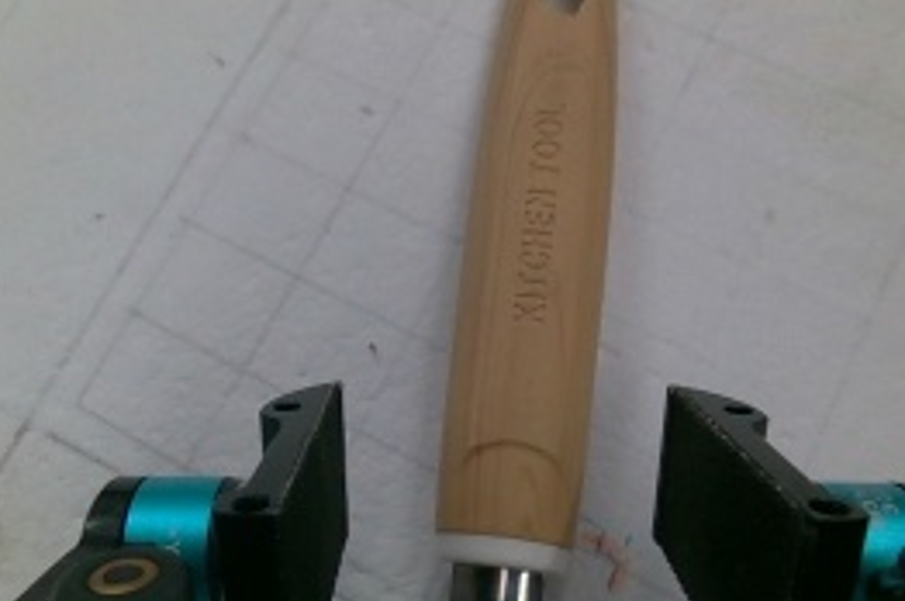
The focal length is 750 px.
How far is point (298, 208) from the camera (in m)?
0.14
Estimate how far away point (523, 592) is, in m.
0.11
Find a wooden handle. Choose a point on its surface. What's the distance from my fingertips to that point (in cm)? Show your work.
Where the fingertips would meet: pixel (500, 450), depth: about 11.2 cm
Wooden handle: pixel (526, 347), depth: about 11.0 cm
Ahead = object depth - fingertip depth = 11.0 - 11.2 = -0.2 cm
Right of the fingertips: about 0.4 cm
Down from the fingertips: about -1.5 cm
Distance = sqrt(ahead^2 + right^2 + down^2) = sqrt((-0.2)^2 + 0.4^2 + (-1.5)^2) = 1.6 cm
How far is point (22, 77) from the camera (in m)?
0.14
